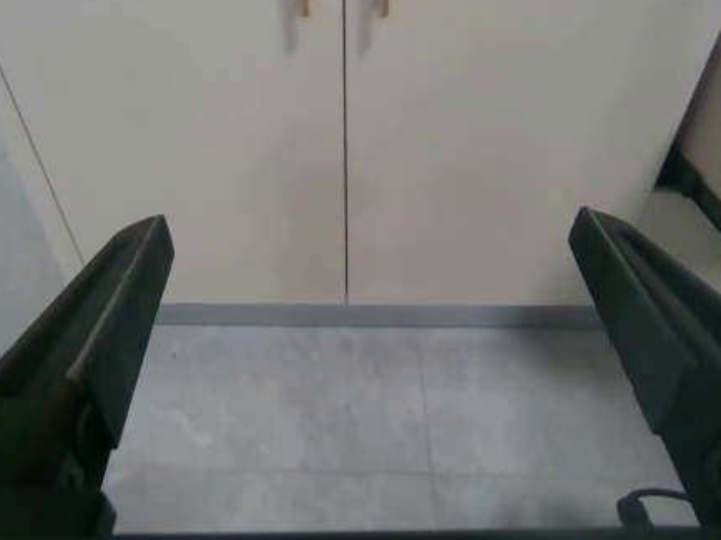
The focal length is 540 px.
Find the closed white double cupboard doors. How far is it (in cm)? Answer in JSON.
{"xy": [336, 115], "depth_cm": 66.1}
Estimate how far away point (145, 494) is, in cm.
76.2
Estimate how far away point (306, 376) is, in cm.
91.1
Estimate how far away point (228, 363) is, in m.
0.931
